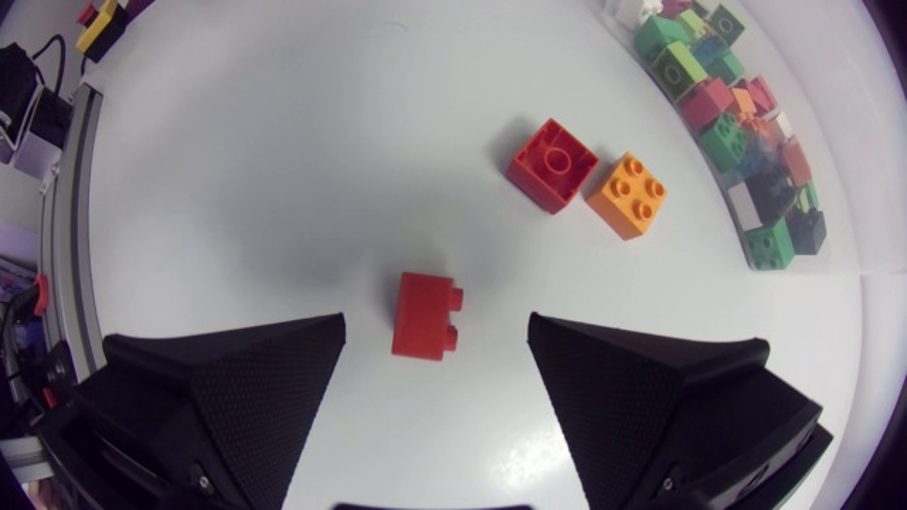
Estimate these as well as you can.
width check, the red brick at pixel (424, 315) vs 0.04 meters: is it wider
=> No
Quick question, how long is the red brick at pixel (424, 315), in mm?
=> 32 millimeters
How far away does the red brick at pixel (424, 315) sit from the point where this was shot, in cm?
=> 11.5 centimeters
